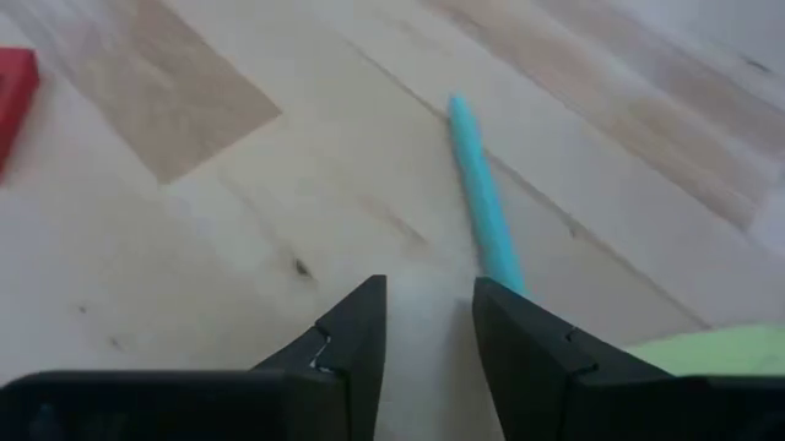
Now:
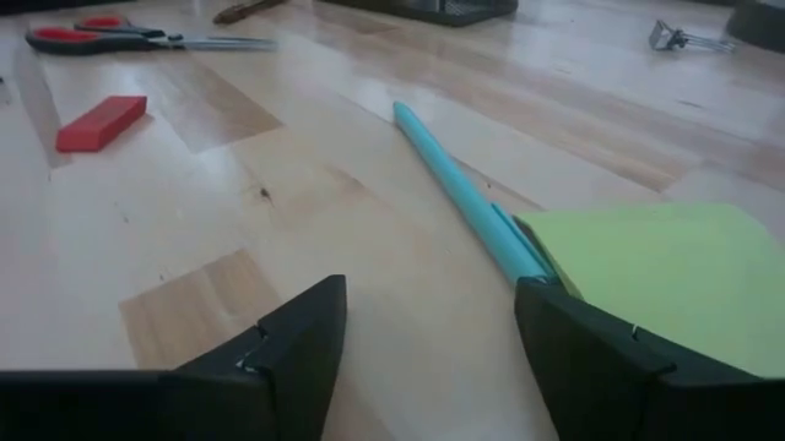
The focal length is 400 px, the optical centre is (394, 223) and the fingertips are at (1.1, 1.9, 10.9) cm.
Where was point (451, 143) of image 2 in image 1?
[515, 152]
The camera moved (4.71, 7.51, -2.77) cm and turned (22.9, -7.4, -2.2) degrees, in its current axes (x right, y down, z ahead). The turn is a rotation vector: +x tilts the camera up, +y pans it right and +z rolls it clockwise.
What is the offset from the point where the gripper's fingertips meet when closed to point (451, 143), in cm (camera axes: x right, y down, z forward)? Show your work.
In image 1: (515, 152)
Lens distortion: small
Without the rotation = (515, 152) rotated by (-22.9, 7.4, 2.2) degrees = (576, 321)
Shift in y = 321 - 143 = 178 px
Pixels from centre = 321 - 223 = 98 px
Depth = (focal length * move down - pixels from centre * move ahead) / shift = (400 * 7.51 - 98 * (-2.77)) / 178 = (3004 - (-271.46)) / 178 = 3275.46 / 178 = 18.4 cm
Right of the camera = (x - centre x) * depth / focal length = (451 - 394) * 18.4 / 400 = 2.6 cm
Down from the camera = (y - centre y) * depth / focal length = (143 - 223) * 18.4 / 400 = -3.7 cm
Offset = (right, down, depth) - fingertips = (2.6, -3.7, 18.4) - (1.1, 1.9, 10.9) = (1.5, -5.6, 7.5) cm
If I closed now, would that point be between the fingertips? no
